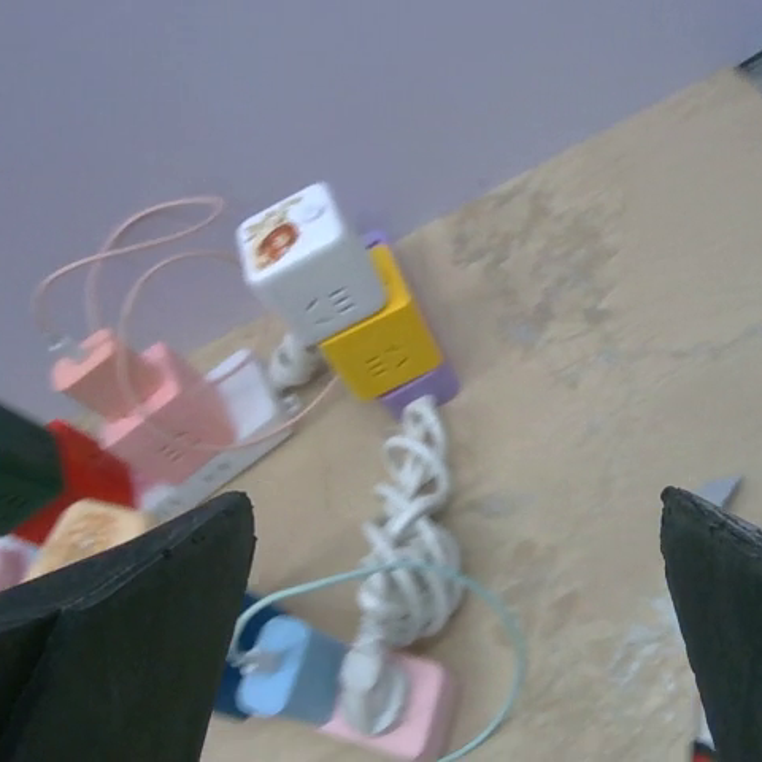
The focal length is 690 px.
The lateral correction needed for the pink adapter located at (161, 437) is to the left.
The fingertips would draw level with the pink adapter located at (161, 437) after a forward move of 19.3 centimetres.
Relative to the end effector, the blue block located at (292, 689) falls on the left.
Looking down the gripper's axis, the fingertips are behind the blue block located at (292, 689) by 3.2 centimetres.
